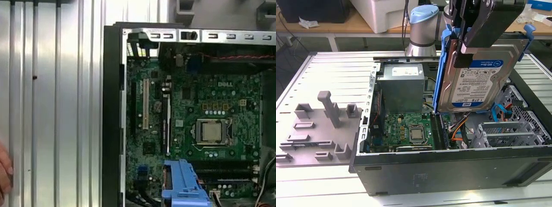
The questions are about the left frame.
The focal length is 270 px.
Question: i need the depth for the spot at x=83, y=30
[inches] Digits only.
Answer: 20.2

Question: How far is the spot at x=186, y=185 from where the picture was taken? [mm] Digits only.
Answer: 171

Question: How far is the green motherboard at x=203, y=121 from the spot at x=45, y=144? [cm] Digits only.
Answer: 28.4

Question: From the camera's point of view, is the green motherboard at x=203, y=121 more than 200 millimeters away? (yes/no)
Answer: Yes

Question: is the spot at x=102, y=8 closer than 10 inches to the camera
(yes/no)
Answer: No

